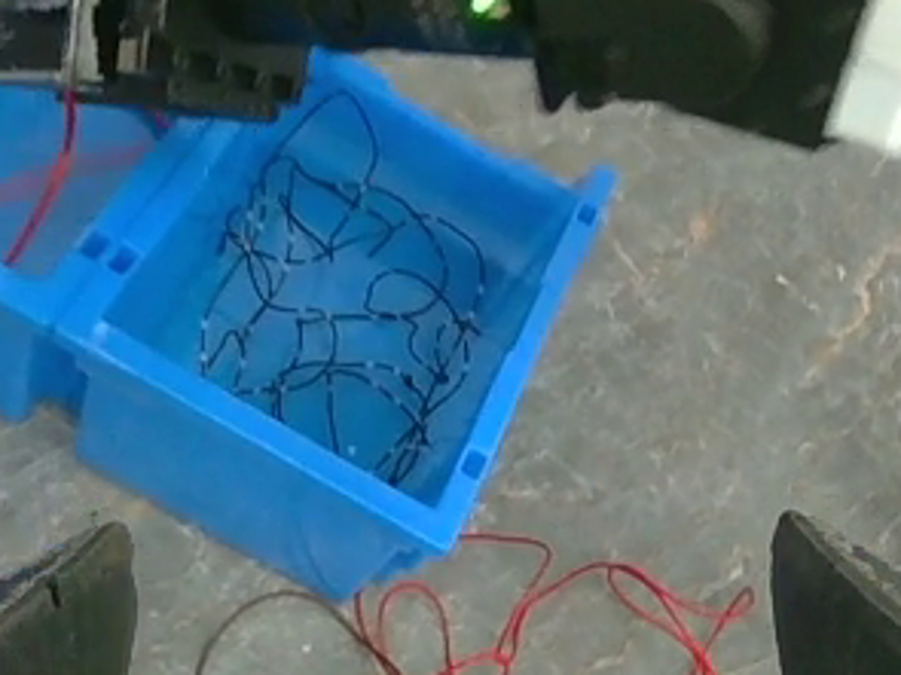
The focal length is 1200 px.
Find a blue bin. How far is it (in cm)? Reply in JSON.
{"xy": [310, 337], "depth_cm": 55.0}
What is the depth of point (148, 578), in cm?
47.7
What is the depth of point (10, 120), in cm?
55.0
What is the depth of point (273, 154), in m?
0.534
